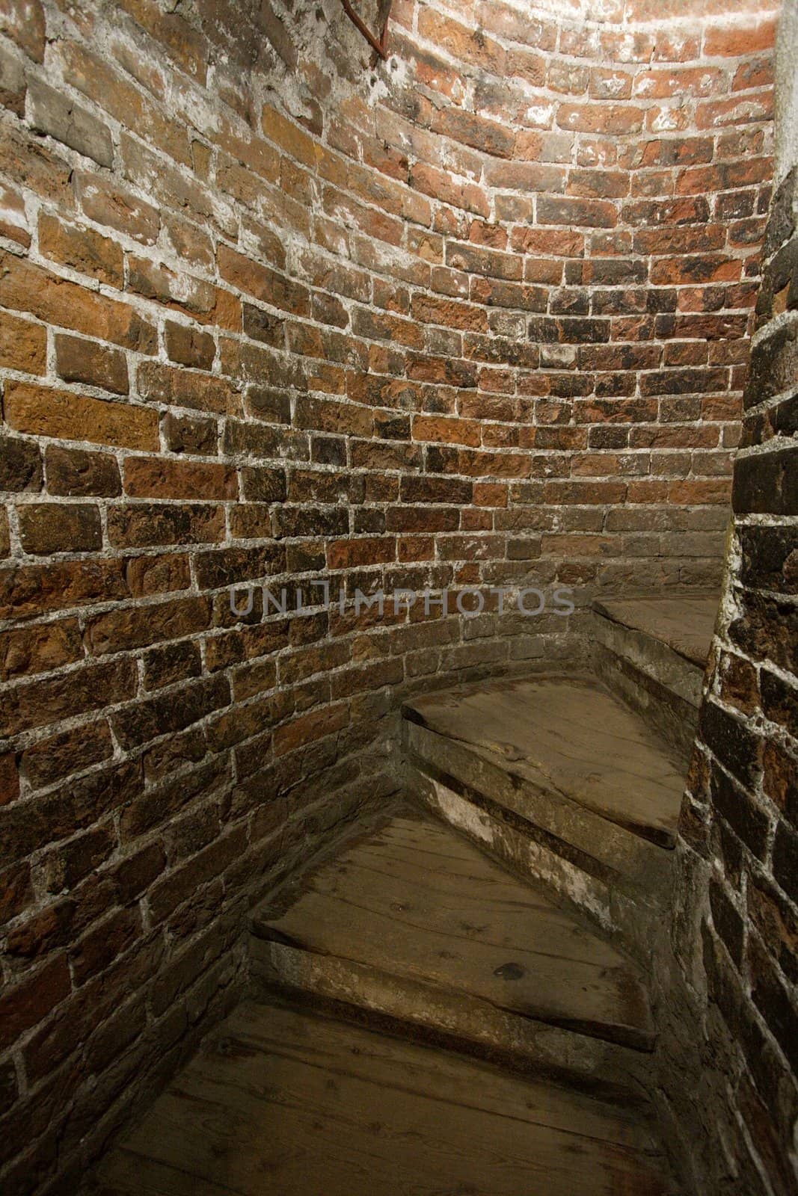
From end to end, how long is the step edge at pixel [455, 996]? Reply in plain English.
About 2.7 feet.
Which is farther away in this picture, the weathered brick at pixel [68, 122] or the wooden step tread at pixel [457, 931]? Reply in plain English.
The wooden step tread.
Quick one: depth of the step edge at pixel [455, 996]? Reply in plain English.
About 4.6 feet from the camera.
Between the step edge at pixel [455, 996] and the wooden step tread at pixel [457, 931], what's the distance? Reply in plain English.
Looks like 0.5 feet.
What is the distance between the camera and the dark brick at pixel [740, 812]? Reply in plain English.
3.5 feet.
